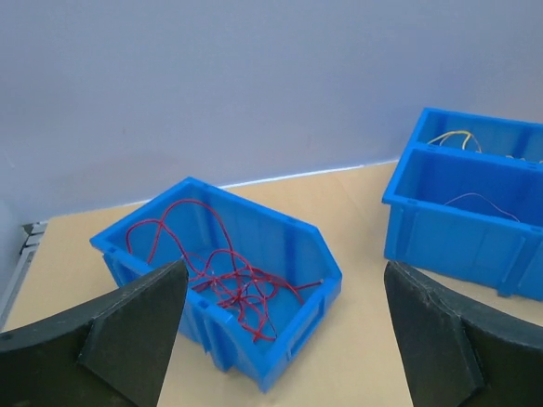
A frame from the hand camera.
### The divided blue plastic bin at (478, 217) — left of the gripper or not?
No

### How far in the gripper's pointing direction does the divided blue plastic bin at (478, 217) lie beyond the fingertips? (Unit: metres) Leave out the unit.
0.184

